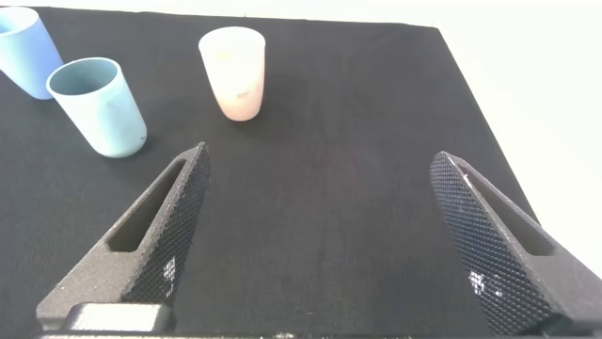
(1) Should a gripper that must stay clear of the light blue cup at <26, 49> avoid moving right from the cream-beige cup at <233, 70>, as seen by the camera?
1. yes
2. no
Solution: 2
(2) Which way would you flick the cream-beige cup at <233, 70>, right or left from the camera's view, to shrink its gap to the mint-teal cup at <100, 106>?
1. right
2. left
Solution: 2
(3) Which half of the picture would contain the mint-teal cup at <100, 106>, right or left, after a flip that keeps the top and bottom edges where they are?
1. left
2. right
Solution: 2
